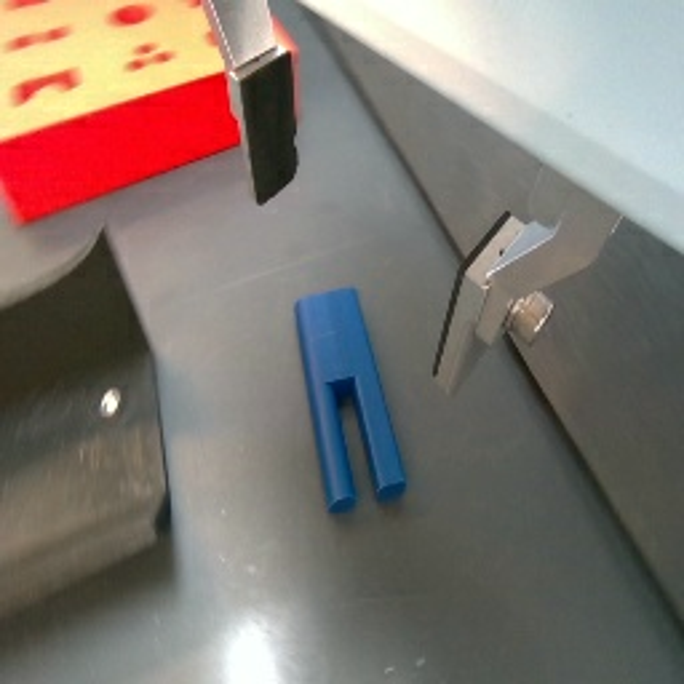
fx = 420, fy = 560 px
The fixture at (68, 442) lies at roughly 21.6 centimetres from the camera.
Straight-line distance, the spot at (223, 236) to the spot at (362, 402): 15.0 centimetres.
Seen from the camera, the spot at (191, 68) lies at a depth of 32.0 centimetres.
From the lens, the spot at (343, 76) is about 41.7 centimetres away.
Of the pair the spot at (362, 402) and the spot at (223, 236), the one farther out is the spot at (223, 236).
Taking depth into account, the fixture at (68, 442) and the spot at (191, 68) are 22.6 centimetres apart.
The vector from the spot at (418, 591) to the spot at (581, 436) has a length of 10.6 centimetres.
